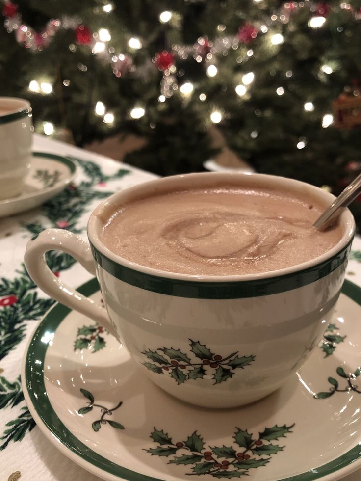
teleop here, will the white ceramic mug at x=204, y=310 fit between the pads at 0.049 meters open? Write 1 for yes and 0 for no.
0
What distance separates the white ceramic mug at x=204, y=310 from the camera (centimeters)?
Roughly 20.4 centimeters.
